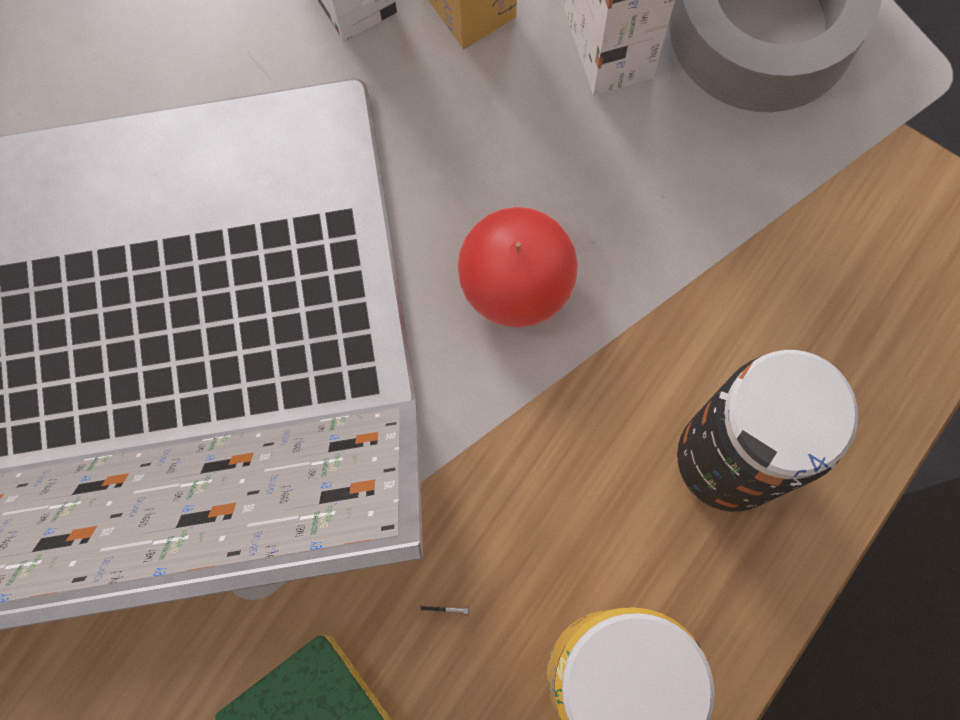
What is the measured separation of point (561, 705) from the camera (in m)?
0.52

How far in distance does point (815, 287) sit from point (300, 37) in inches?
13.52

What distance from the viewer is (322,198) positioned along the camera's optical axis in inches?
26.59

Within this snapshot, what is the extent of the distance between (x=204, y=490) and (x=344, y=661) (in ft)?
0.40

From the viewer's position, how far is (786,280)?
0.67 meters

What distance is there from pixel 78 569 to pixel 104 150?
0.947ft

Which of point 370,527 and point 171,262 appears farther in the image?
point 171,262

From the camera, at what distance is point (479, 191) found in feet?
2.25

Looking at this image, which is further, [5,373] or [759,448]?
[5,373]

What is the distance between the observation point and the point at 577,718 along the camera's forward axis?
0.50 meters

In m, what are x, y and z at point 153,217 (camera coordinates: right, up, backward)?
(-0.190, 0.083, -0.675)

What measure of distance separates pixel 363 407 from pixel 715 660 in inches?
9.28

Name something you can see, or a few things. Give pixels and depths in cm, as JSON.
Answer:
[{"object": "bolt", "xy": [447, 609], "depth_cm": 63.1}]

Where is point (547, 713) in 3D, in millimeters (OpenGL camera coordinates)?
(36, -189, -622)

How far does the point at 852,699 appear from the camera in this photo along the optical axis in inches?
41.20

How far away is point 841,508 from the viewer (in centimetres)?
64.2

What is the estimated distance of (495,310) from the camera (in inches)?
24.65

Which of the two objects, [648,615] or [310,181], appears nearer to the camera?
[648,615]
